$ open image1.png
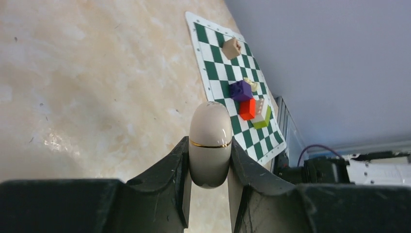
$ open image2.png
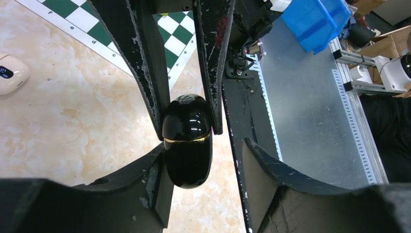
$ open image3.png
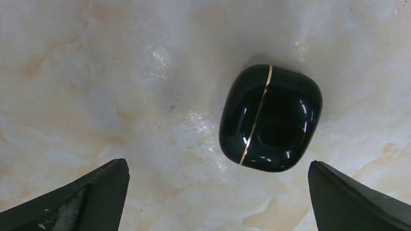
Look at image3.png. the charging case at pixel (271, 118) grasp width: 44 millimeters
